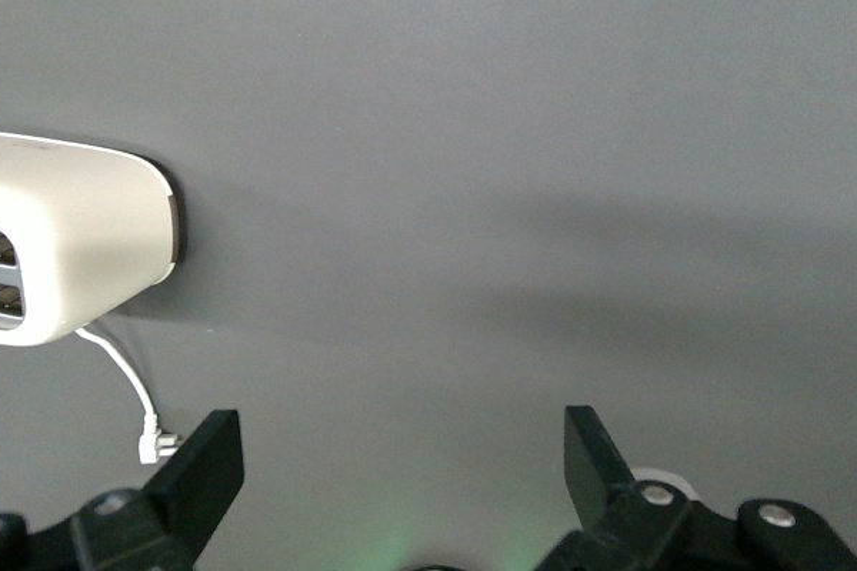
Q: What's the left-right separation from the fingertips to the toaster at pixel (64, 236)? Answer in a sentence.
A: The TCP must translate sideways to align with the toaster at pixel (64, 236), by 10.6 inches left.
Q: How far in the gripper's pointing direction does the toaster at pixel (64, 236) lie beyond the fingertips? Answer in a sentence.
A: Looking down the gripper's axis, the fingertips are behind the toaster at pixel (64, 236) by 9.8 inches.
